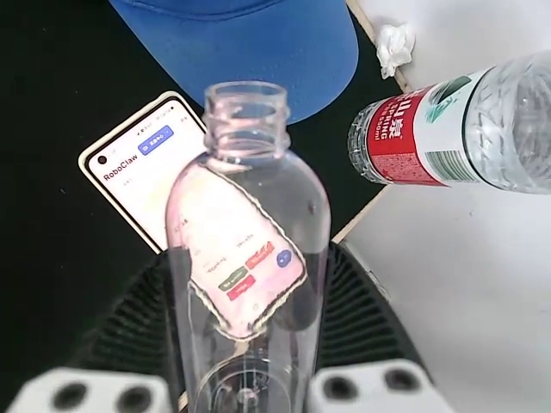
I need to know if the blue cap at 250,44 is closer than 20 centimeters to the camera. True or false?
false

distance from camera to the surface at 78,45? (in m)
0.233 meters

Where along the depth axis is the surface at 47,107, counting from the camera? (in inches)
9.1 inches

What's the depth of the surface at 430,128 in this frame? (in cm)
20.9 centimeters

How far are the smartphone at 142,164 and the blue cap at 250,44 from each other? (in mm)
103 millimeters

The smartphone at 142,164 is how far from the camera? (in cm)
24.6 centimeters

